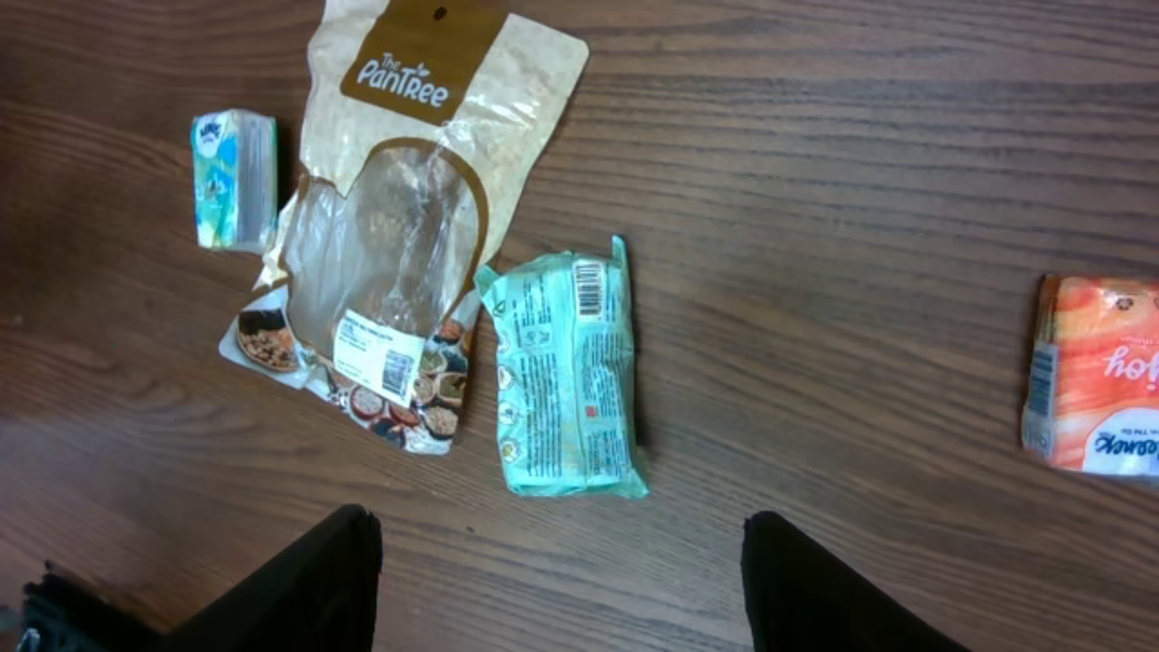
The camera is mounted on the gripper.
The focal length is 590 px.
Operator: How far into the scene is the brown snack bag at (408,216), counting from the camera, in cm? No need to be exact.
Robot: 29 cm
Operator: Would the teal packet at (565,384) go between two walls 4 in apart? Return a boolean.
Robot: true
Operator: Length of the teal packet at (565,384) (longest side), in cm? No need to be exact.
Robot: 12 cm
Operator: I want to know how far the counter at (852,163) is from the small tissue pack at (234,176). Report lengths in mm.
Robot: 308 mm
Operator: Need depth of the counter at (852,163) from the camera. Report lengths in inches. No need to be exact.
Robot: 10 in
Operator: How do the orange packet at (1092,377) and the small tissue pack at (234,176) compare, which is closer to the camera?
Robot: the orange packet
